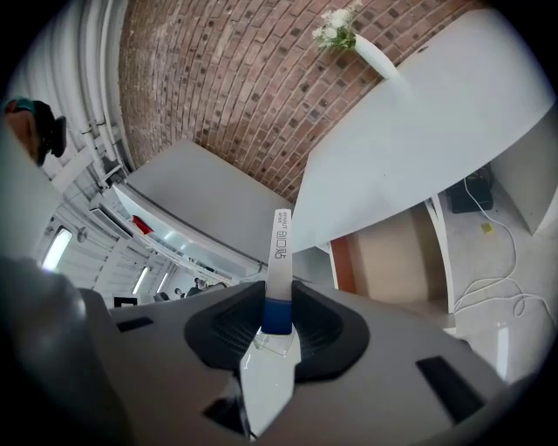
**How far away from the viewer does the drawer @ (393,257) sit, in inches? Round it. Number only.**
12

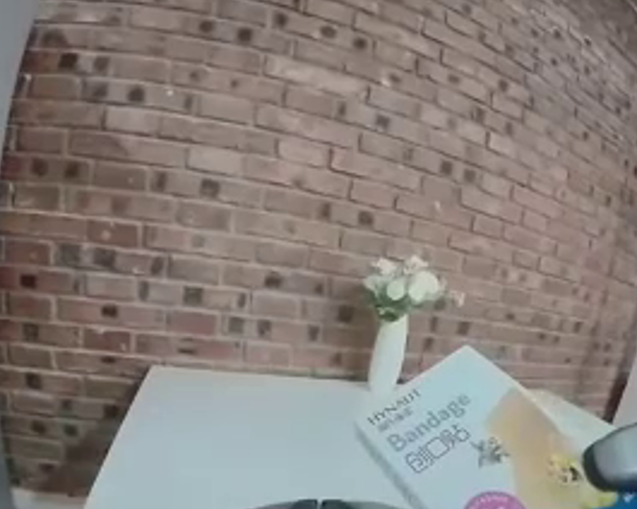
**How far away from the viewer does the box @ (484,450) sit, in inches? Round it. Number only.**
6

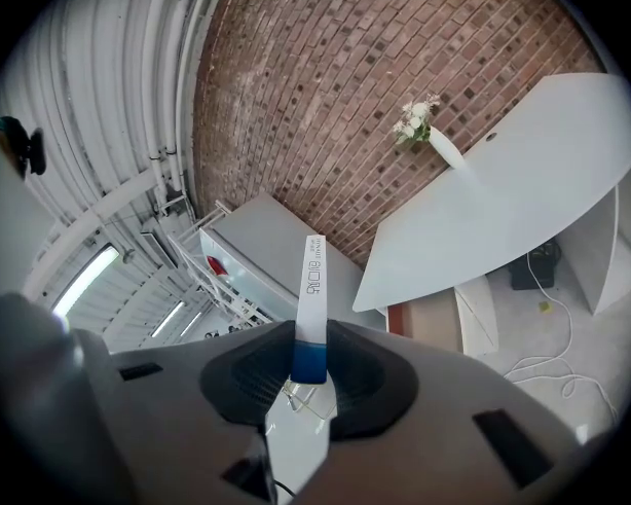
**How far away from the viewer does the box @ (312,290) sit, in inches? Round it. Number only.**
5

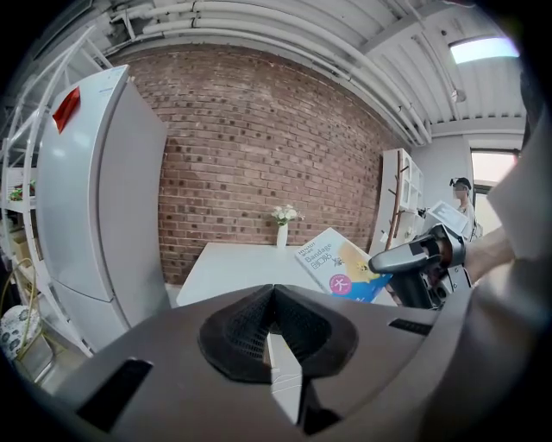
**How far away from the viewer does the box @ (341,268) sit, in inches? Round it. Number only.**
7

